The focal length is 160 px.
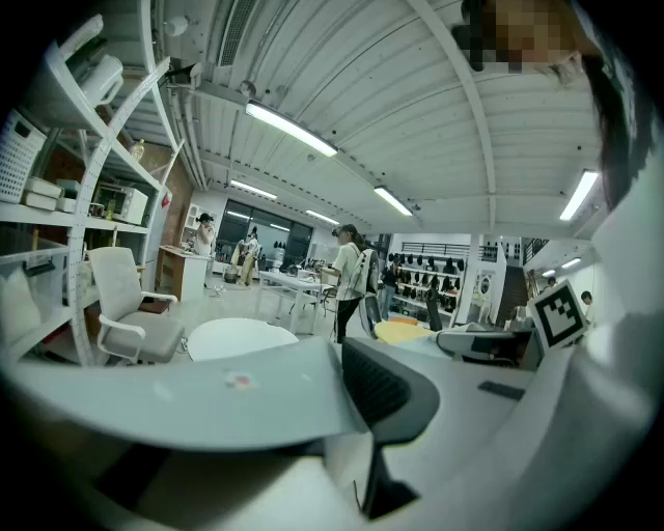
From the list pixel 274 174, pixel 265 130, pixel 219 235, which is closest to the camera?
pixel 265 130

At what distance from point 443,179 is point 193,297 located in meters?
4.711

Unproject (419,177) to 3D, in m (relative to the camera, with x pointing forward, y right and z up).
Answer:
(2.335, 1.539, 1.519)

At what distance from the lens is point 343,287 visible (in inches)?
61.87

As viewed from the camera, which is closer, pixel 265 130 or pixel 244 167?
pixel 265 130

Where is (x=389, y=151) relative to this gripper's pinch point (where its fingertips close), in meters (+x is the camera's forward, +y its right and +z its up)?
(1.851, 0.848, 1.730)

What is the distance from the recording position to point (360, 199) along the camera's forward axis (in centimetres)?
379.9

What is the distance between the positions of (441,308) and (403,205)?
246.3cm

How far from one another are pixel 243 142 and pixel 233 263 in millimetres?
3036

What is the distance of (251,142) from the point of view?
2195 millimetres

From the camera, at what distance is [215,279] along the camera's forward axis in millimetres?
3735

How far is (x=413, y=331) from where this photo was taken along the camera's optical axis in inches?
41.04

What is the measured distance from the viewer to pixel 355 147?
2.053 meters

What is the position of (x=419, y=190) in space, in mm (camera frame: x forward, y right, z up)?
(2697, 1736, 1465)

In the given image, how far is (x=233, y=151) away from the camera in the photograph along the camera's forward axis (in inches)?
97.32

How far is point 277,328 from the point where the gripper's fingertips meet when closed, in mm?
836

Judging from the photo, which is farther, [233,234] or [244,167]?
[233,234]

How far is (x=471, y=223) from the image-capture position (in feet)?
10.284

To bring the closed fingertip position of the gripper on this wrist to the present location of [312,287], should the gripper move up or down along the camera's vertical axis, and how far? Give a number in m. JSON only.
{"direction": "down", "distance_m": 0.249}

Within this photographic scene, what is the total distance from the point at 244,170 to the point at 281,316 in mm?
3329

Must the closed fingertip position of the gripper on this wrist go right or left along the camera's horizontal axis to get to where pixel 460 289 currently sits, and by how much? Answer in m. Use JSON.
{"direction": "right", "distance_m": 2.751}

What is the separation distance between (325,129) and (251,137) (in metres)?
1.352

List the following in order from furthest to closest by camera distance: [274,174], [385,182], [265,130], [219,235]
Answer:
[219,235]
[274,174]
[385,182]
[265,130]

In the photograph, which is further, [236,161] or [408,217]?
[408,217]

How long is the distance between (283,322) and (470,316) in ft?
19.246

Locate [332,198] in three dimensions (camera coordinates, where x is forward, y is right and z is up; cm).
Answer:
(410.0, 0.6, 179.9)

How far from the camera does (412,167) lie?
84.22 inches
